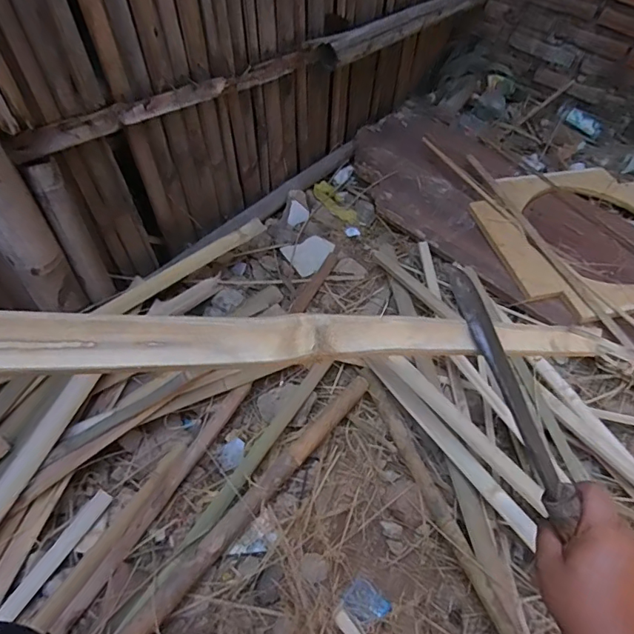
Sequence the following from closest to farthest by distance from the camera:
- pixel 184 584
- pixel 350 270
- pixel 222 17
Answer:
pixel 184 584
pixel 222 17
pixel 350 270

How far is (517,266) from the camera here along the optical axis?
1.05 meters

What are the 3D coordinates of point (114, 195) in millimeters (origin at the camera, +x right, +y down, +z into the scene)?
(-358, -216, 862)

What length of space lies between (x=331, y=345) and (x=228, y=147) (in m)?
0.83

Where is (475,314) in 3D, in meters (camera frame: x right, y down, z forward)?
(0.130, -0.002, 0.395)

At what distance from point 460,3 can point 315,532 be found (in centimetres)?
140.8

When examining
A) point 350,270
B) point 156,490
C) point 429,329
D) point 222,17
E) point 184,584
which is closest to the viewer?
point 429,329

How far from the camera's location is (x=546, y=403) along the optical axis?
856 mm

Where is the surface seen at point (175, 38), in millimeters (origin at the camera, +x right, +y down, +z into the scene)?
(-233, -462, 809)

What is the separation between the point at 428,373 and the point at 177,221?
0.60 metres

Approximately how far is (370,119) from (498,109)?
0.42 meters

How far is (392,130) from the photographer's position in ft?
4.55

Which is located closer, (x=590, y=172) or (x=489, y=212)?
(x=489, y=212)

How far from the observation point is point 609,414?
90.6 cm

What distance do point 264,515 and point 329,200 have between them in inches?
31.30

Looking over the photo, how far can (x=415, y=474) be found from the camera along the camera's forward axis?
815 millimetres

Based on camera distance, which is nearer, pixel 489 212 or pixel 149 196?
pixel 149 196

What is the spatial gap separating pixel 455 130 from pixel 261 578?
4.134ft

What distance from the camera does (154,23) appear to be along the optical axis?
0.77 m

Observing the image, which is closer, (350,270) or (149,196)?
(149,196)

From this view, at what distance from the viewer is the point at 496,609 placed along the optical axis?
0.69m

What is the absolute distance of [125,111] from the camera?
31.19 inches

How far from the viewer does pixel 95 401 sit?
0.81m
